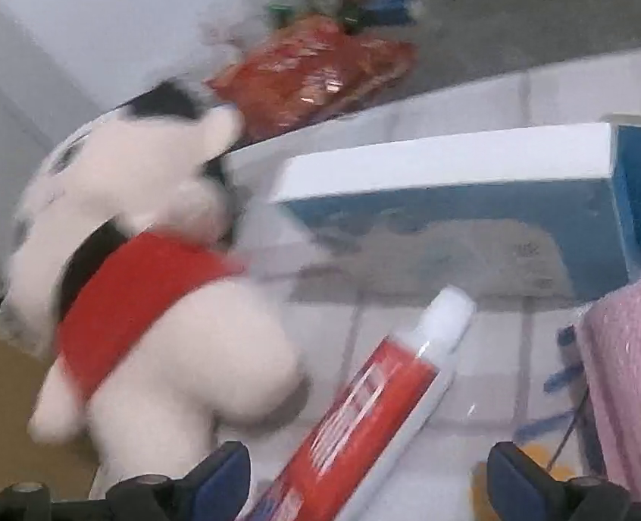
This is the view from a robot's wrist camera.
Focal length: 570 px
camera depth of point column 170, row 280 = 222 millimetres
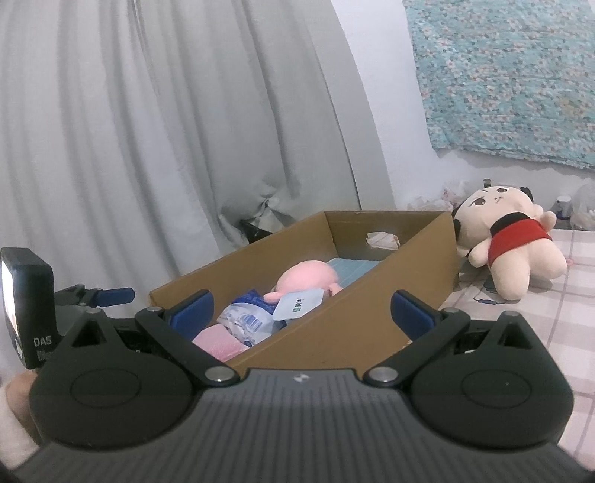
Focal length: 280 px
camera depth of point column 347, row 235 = 496 millimetres
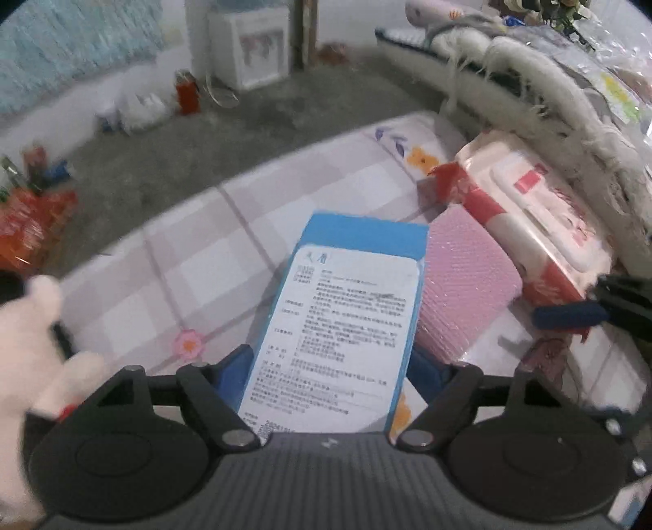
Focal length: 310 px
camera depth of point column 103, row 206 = 872 millimetres
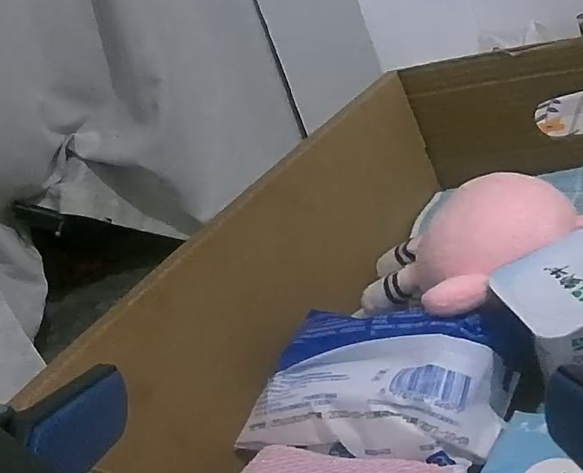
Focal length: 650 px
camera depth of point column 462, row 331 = 284 millimetres
